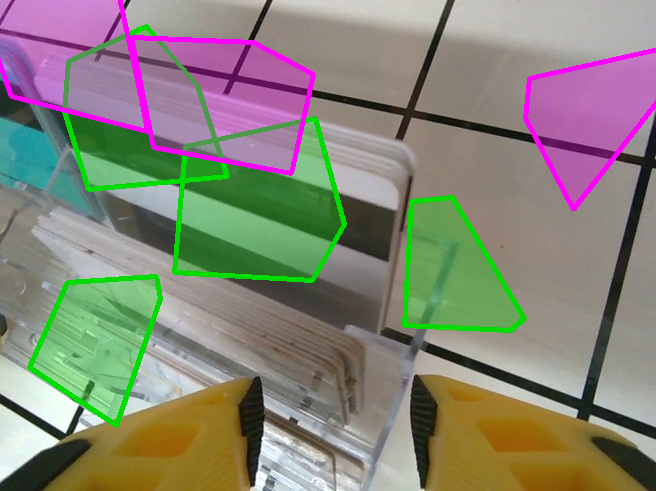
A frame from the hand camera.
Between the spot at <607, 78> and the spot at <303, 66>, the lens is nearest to the spot at <607, 78>.
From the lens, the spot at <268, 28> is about 22.5 centimetres away.
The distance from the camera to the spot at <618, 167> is 16.4 centimetres.
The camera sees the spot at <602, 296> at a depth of 15.3 centimetres.
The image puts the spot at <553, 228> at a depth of 16.4 centimetres.
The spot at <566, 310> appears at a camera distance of 15.5 centimetres.
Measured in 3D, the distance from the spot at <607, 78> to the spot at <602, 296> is 9.6 centimetres.
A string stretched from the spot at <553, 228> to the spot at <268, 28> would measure 18.1 centimetres.
